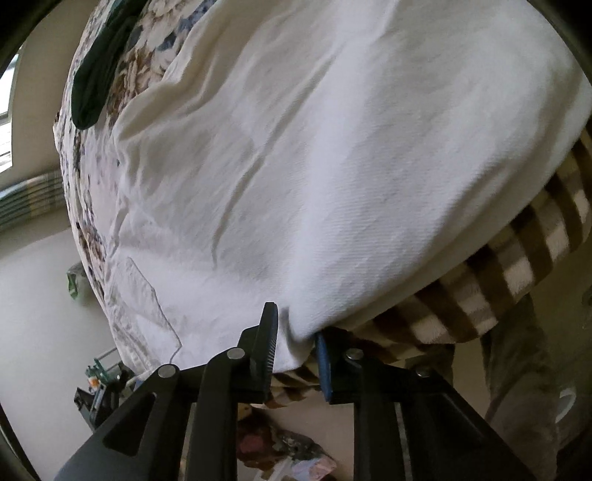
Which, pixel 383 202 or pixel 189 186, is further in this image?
pixel 189 186

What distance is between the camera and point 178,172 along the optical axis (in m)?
0.166

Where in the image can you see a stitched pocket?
(148,296)

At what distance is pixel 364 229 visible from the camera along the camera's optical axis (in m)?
0.086

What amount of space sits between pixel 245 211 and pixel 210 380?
10.3 centimetres

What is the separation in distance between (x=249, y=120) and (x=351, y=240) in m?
0.099

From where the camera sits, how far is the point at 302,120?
111mm

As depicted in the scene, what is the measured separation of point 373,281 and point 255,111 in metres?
0.117

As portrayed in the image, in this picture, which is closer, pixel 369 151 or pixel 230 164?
pixel 369 151

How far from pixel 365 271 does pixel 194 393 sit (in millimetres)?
79

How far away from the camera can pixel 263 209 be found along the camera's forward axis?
136mm

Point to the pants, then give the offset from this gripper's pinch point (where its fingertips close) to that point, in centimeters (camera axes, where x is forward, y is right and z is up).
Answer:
(296,167), offset (-1.1, 0.3, 8.1)

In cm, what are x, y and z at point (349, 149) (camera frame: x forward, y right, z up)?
(8.5, 2.4, 4.1)

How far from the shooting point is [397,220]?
0.079 m

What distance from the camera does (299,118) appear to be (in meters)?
0.111

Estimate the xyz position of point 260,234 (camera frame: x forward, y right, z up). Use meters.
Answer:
(0.140, -0.018, 0.011)

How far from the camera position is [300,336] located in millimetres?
111

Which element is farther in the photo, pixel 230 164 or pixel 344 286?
pixel 230 164

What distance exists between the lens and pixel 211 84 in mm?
134
